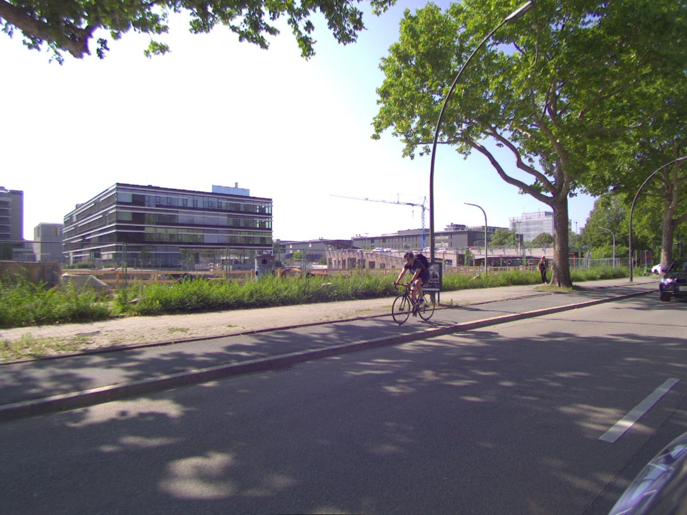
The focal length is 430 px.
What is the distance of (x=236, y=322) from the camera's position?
31.1 feet

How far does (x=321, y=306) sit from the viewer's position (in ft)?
41.8

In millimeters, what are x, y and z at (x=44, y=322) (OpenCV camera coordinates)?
(-6660, 1402, 9141)

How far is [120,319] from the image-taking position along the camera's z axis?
9.81m

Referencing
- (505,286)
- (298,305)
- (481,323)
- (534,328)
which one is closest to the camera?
(534,328)

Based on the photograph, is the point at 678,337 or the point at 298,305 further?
the point at 298,305

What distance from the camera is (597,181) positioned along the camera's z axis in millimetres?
38750

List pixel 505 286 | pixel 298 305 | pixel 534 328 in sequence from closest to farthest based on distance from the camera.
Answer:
pixel 534 328 < pixel 298 305 < pixel 505 286

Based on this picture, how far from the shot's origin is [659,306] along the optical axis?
49.3 ft

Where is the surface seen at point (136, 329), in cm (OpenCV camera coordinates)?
(-413, 139, 831)

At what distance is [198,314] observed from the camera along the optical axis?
10615 mm

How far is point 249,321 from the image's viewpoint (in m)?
9.49

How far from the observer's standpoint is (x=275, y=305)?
42.8 ft

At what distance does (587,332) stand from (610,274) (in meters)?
33.0

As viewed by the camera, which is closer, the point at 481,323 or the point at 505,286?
the point at 481,323

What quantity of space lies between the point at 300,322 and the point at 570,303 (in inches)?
425

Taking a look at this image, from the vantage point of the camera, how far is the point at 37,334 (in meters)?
7.65

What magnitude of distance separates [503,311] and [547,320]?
3.91ft

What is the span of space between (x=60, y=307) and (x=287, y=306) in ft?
19.1

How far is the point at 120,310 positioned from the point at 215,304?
8.12ft

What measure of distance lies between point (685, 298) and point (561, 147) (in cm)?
784

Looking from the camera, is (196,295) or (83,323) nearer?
(83,323)

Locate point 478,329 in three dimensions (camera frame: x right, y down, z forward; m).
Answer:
(3.14, 1.62, 10.15)
